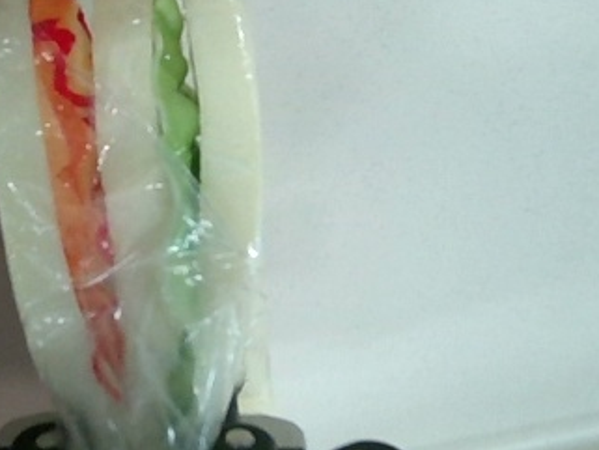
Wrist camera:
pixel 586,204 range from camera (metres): 0.284
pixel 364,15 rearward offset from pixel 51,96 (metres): 0.106
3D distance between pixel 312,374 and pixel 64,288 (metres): 0.183
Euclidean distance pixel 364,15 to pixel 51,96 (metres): 0.132
